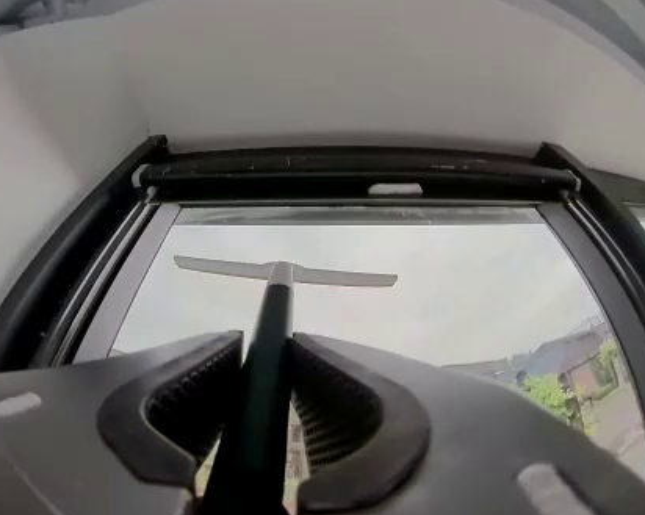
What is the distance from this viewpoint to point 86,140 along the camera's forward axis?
0.213 meters

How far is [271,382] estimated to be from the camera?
9.3 cm

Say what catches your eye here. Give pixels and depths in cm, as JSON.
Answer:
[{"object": "handle", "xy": [260, 362], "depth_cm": 10.0}, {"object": "blade", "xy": [287, 274], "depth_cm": 16.2}]

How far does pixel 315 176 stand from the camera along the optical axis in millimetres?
317

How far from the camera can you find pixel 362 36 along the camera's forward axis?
273 mm

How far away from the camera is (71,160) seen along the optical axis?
0.194 metres

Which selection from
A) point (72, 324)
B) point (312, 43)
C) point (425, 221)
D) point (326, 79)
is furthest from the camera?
point (425, 221)

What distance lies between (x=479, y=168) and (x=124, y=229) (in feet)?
1.778

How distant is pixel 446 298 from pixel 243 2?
533 millimetres

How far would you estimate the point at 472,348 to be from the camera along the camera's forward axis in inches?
12.04

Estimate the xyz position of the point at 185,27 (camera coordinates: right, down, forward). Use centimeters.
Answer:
(-19.9, -35.6, 22.0)

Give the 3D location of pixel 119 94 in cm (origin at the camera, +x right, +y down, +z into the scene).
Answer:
(-34.7, -27.8, 25.4)

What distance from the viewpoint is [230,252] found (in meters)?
0.369

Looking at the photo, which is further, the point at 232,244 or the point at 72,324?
the point at 232,244

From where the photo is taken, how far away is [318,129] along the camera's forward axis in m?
0.393

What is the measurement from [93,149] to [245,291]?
13.00 inches

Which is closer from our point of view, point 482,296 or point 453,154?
point 482,296

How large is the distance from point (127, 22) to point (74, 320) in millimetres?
463
